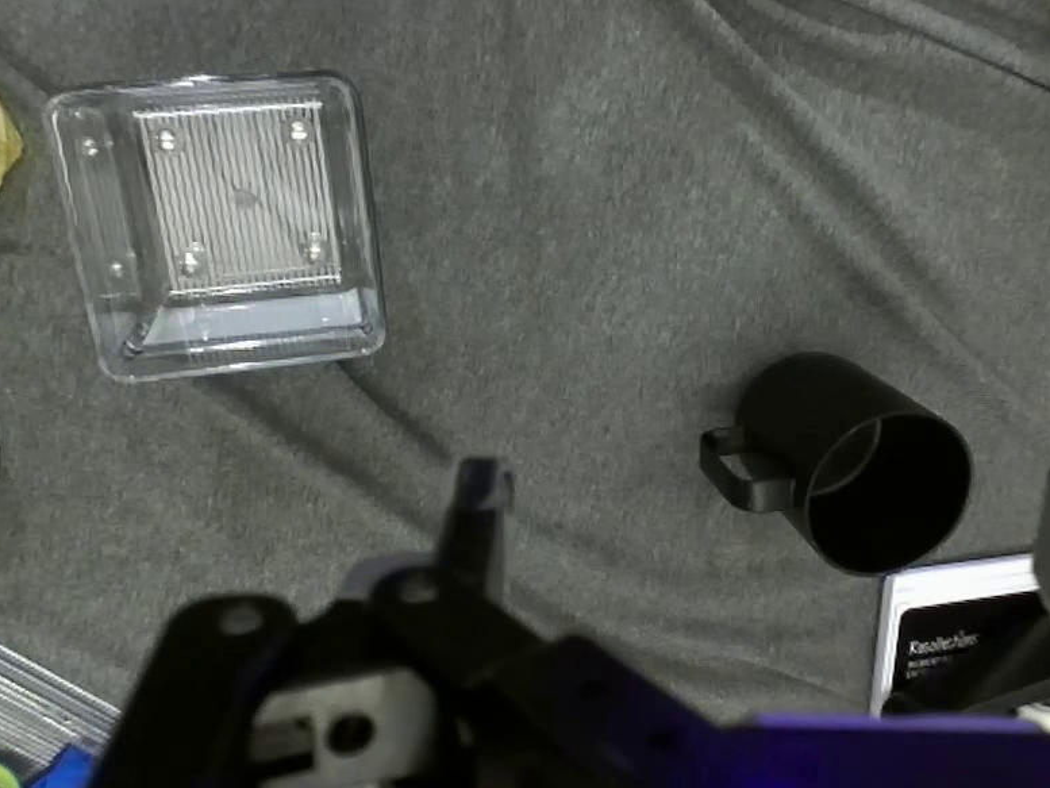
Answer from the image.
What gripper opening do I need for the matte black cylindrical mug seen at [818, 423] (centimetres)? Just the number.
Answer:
8
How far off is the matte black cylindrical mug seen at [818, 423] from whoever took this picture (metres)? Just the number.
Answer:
0.47
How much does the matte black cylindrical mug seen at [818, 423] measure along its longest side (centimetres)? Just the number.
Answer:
13
